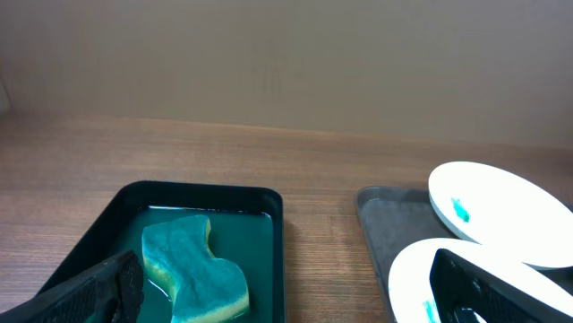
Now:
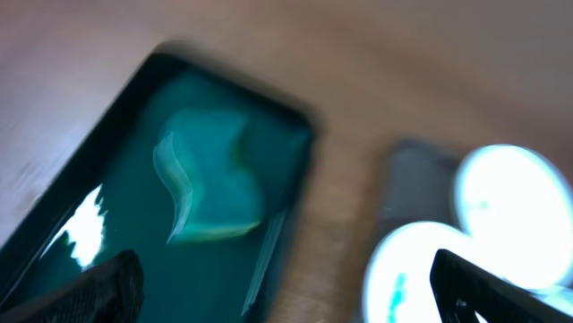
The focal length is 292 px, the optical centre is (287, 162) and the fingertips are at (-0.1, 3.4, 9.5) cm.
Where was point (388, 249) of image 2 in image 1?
[395, 272]
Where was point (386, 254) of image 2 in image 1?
[395, 276]
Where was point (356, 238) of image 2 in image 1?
[363, 286]
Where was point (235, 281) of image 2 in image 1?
out of view
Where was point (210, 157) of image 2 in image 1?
[184, 251]
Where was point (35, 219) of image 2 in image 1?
out of view
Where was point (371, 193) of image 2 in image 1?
[356, 245]
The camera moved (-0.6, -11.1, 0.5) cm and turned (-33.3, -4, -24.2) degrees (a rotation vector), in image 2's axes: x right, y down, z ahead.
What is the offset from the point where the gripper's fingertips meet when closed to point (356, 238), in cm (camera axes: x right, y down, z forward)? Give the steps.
Match in image 1: (363, 286)
Lens distortion: small
Without the rotation = (363, 286) rotated by (33.3, 4, 24.2) degrees = (358, 137)
Shift in y = 137 − 238 = -101 px
Pixels from centre = 137 − 162 = -25 px
Depth = (focal length × move down − pixels from centre × move ahead) / shift = (292 × (-11.1) − (-25) × 0.5) / (-101) = (-3241.2 − (-12.5)) / (-101) = -3228.7 / (-101) = 32.0 cm
Right of the camera = (x − centre x) × depth / focal length = (356 − 287) × 32.0 / 292 = 7.6 cm
Down from the camera = (y − centre y) × depth / focal length = (238 − 162) × 32.0 / 292 = 8.3 cm
From the fingertips = (right, down, depth) − fingertips = (7.6, 8.3, 32.0) − (-0.1, 3.4, 9.5) = (7.7, 4.9, 22.5) cm
Would closing now pinch that exact spot? no
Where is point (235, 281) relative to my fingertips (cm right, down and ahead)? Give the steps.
Match in image 1: out of view, so can't triangulate
Depth ≈ 25.8 cm
Right of the camera = (x − centre x) × depth / focal length = (235 − 287) × 25.8 / 292 = -4.6 cm
Down from the camera = (y − centre y) × depth / focal length = (281 − 162) × 25.8 / 292 = 10.5 cm
From the fingertips = (right, down, depth) − fingertips = (-4.6, 10.5, 25.8) − (-0.1, 3.4, 9.5) = (-4.5, 7.1, 16.3) cm
Would closing now pinch that exact spot? no
